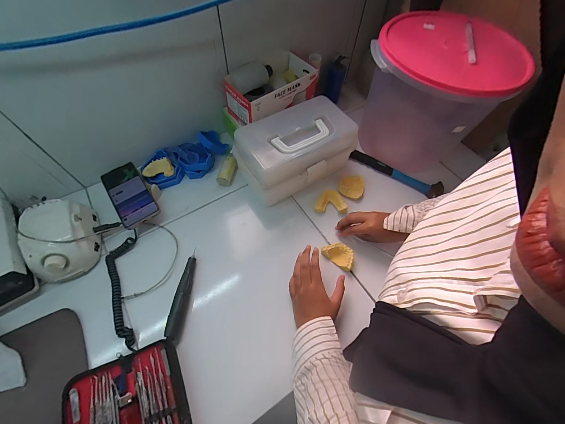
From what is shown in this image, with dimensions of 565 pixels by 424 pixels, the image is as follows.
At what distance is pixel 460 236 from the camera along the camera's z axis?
23.0 centimetres

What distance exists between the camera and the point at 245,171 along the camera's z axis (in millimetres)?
562

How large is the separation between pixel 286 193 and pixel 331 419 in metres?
0.401

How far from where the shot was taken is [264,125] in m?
0.519

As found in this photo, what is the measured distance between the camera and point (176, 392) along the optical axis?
38.3 cm

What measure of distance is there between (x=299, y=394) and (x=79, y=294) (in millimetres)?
432

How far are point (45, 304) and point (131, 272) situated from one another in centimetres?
14.8

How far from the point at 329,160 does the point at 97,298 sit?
0.539 meters

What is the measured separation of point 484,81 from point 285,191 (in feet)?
1.393

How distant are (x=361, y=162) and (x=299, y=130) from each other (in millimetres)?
209

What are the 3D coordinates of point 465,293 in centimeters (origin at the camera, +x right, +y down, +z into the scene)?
(14.2, 6.3, 19.4)

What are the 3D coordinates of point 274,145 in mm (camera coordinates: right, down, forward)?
(-17, -136, 511)

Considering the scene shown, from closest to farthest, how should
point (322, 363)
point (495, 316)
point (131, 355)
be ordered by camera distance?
1. point (495, 316)
2. point (322, 363)
3. point (131, 355)

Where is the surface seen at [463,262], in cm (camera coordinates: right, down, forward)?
(15.7, 4.3, 21.6)

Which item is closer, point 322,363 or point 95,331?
point 322,363

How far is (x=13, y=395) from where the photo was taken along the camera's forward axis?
38.8cm

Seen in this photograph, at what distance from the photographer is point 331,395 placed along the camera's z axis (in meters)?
0.319

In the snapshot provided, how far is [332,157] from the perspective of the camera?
564 millimetres

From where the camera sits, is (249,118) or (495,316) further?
(249,118)

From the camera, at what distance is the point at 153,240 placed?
0.534m

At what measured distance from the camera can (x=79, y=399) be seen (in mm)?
380

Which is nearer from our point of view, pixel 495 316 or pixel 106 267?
pixel 495 316

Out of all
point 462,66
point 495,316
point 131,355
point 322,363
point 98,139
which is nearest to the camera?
point 495,316
